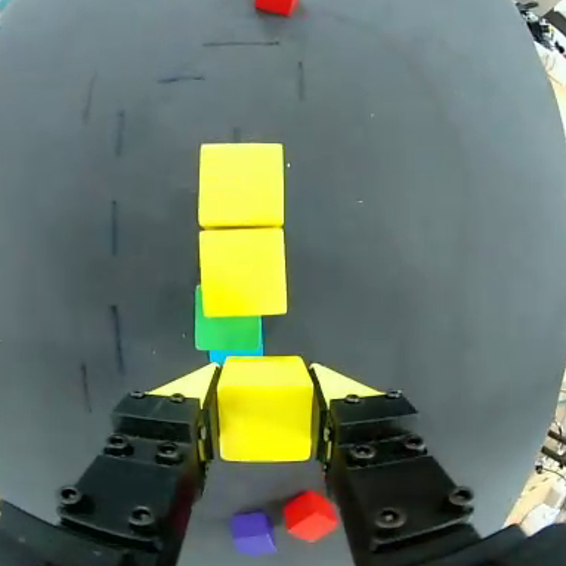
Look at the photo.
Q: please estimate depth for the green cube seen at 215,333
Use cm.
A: 13.6 cm
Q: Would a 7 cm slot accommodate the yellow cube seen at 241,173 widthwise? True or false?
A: true
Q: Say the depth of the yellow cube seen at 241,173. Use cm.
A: 11.0 cm
